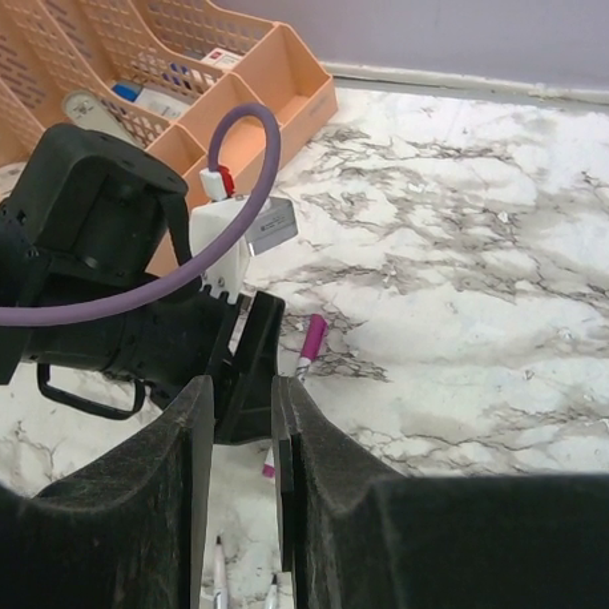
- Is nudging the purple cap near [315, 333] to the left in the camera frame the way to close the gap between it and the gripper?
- Yes
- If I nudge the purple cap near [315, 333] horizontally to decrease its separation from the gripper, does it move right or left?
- Left
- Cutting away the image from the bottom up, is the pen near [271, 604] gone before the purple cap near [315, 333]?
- Yes
